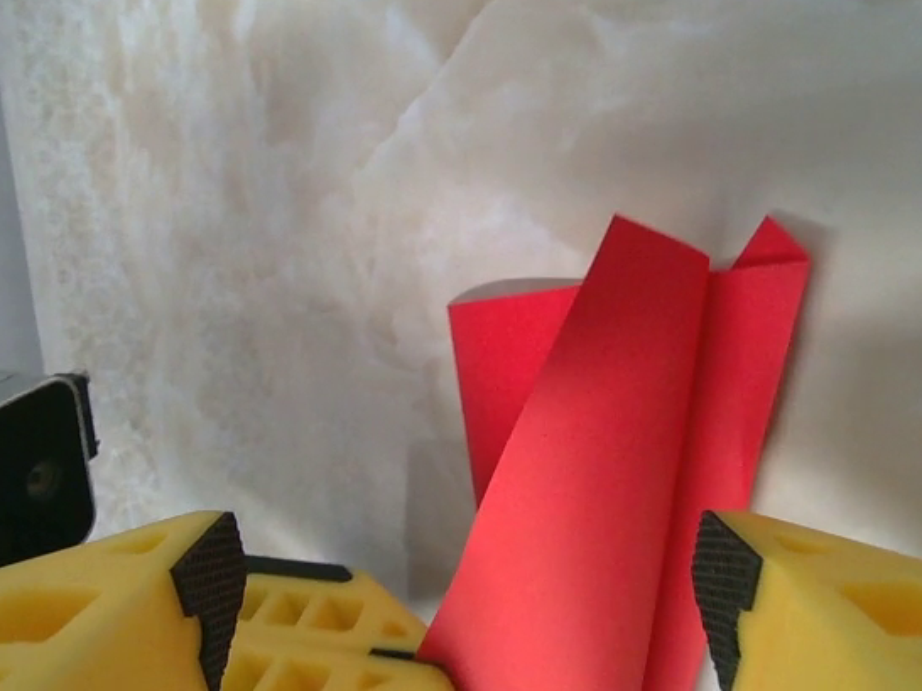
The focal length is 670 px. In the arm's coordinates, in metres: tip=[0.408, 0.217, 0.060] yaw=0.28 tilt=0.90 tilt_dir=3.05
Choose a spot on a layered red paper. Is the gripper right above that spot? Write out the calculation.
Layered red paper: pixel (618, 391)
Going straight down, the gripper lands at: (571, 497)
Gap right in the picture ≈ 0.004 m
Gap up in the picture ≈ 0.019 m
Picture right, in the arm's axes = (cos(yaw), sin(yaw)) = (cos(0.28), sin(0.28)) = (0.961, 0.276)
Picture up, in the arm's axes = (-sin(yaw), cos(yaw)) = (-0.276, 0.961)
Move = gap right × picture right + gap up × picture up = 0.004 × (0.961, 0.276) + 0.019 × (-0.276, 0.961) = (-0.001, 0.019) m
New position = tip + move = (0.408, 0.217) + (-0.001, 0.019) = (0.407, 0.236) m
Distance to move = √((-0.001)² + 0.019²) = 0.019 m
Lined up (within 0.02 m)? 0.019 < 0.02, so yes
